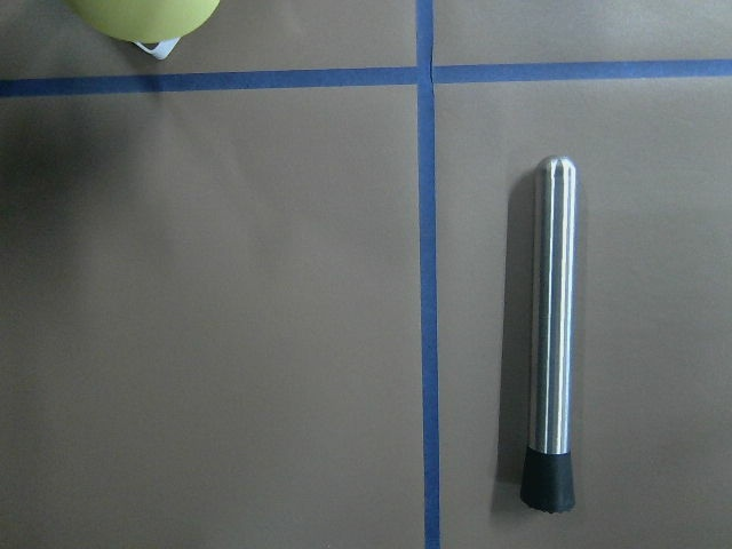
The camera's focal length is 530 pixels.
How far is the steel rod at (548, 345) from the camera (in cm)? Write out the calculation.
Physical size ≈ 20.9 cm
Edge pixels: (547, 511), (551, 158)
Size in the image = √((551 - 547)² + (511 - 158)²) = 353 px
Distance from the camera = focal length × physical size / size in the image = 530 × 20.9 / 353 = 31.4 cm
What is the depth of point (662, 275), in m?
0.326
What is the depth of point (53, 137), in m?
0.314
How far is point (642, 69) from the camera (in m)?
0.312
